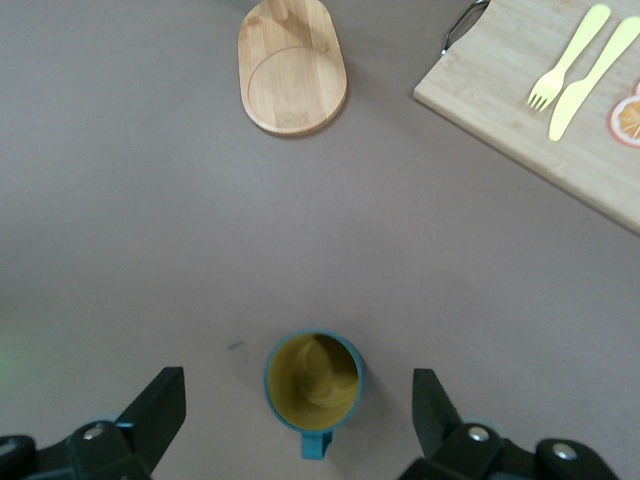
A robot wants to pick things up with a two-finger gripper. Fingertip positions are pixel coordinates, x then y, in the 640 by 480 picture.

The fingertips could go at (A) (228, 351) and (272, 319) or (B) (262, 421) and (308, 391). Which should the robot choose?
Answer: B

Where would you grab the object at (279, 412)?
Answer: [[267, 428], [314, 393]]

